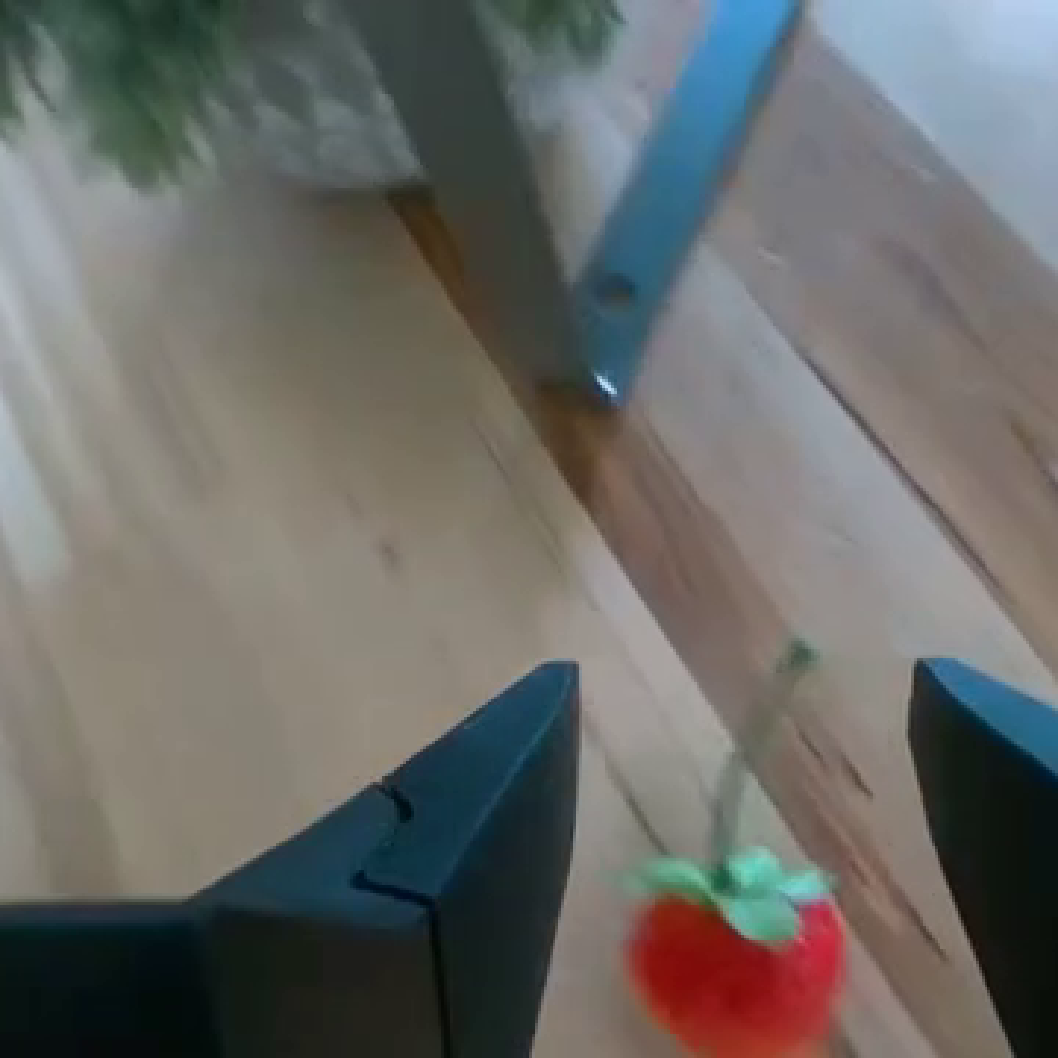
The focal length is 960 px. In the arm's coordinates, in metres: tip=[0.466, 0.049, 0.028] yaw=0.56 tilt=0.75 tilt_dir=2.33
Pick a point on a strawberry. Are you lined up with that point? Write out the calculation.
Strawberry: pixel (733, 950)
Where the gripper would land, going straight down: (782, 733)
Offset right in the picture ≈ -0.007 m
Offset up in the picture ≈ -0.029 m
Picture right, in the arm's axes = (cos(yaw), sin(yaw)) = (cos(0.56), sin(0.56)) = (0.847, 0.531)
Picture up, in the arm's axes = (-sin(yaw), cos(yaw)) = (-0.531, 0.847)
Move = offset right × picture right + offset up × picture up = -0.007 × (0.847, 0.531) + (-0.029) × (-0.531, 0.847) = (0.009, -0.028) m
Goal = tip + move = (0.466, 0.049) + (0.009, -0.028) = (0.475, 0.021) m
Length of the move = √(0.009² + (-0.028)²) = 0.029 m
Lined up (within 0.02 m)? 0.029 ≥ 0.02, so no
